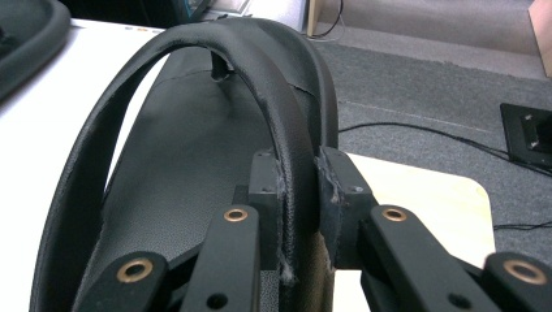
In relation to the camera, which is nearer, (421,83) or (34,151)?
(34,151)

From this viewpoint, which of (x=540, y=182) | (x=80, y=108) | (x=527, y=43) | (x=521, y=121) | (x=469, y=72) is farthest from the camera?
(x=527, y=43)

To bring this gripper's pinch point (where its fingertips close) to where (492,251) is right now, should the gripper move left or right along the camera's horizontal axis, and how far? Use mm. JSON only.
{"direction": "right", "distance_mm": 226}

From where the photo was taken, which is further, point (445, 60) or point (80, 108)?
point (445, 60)

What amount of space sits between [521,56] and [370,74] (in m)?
0.77

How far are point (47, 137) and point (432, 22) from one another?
5.965 feet

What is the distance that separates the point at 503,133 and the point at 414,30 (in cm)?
71.8

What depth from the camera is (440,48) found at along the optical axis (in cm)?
144.0

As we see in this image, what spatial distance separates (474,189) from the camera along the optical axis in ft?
1.12

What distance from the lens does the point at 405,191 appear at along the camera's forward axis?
342mm

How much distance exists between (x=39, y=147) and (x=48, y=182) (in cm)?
6.8

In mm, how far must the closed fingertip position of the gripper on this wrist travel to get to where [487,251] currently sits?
305

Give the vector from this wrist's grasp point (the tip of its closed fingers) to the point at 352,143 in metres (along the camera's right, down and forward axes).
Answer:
(0.307, -0.062, 1.041)

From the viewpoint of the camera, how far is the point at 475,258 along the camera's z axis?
0.975 ft

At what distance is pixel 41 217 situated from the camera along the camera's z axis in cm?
33.7

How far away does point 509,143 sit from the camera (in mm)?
1114

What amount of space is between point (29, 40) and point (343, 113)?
1.04 metres

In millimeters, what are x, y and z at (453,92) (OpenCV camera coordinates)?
(817, -292, 1280)

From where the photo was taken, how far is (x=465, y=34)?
1.50m

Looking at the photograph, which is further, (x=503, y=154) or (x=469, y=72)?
(x=469, y=72)

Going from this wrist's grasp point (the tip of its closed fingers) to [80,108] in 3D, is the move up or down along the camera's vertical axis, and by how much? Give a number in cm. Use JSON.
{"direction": "up", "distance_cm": 8.3}

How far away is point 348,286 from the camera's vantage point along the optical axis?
0.938ft

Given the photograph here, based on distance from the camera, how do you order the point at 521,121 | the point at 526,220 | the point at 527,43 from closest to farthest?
1. the point at 526,220
2. the point at 521,121
3. the point at 527,43

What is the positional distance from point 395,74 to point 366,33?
334 millimetres

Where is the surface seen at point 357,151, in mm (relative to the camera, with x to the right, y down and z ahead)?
(332, -21, 1133)

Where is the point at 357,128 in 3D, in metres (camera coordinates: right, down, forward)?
(0.349, -0.121, 1.192)

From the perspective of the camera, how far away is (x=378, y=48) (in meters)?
1.45
